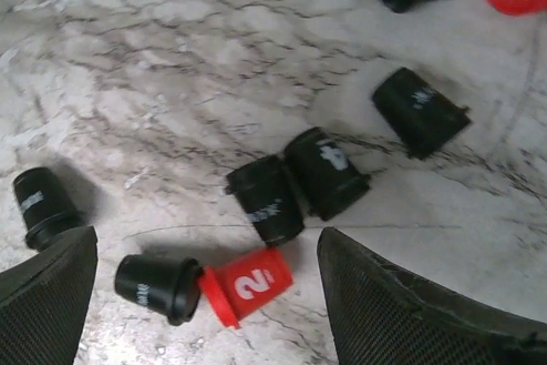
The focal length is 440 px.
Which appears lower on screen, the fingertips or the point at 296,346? the point at 296,346
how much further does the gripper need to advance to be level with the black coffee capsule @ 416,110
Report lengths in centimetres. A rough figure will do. approximately 8 cm
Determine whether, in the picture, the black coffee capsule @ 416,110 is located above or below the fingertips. above
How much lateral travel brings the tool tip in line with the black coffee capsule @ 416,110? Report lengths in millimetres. right by 104 mm
